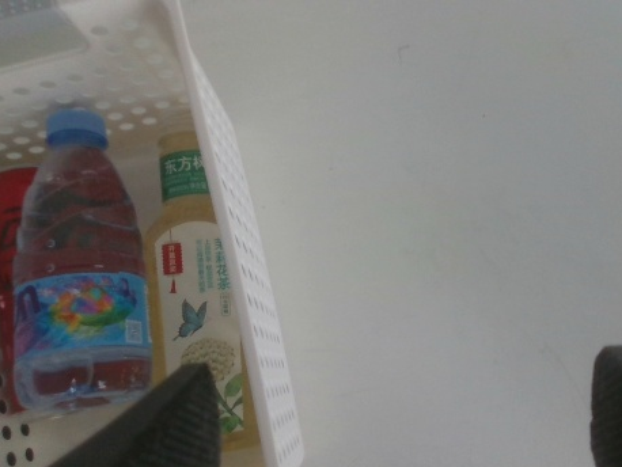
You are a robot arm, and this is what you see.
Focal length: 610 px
Sideways move to line up with the red can at (6, 216), please. No need to be exact. Write numbers in words. Answer: two hundred twenty-two millimetres to the left
Tool tip moves 500 millimetres along its heading. Still short of the red can at (6, 216) afterwards? Write 1 for yes and 0 for no. Answer: 0
In the direction the gripper is pointing, how far off is the pale-yellow tea bottle at (201, 299)? No need to be exact. Write numbers in words. Answer: one hundred eighty-nine millimetres
How far left/right must the TCP travel to sit in line with the pale-yellow tea bottle at (201, 299)? No need to be exact. Write numbers in words. Answer: one hundred two millimetres to the left
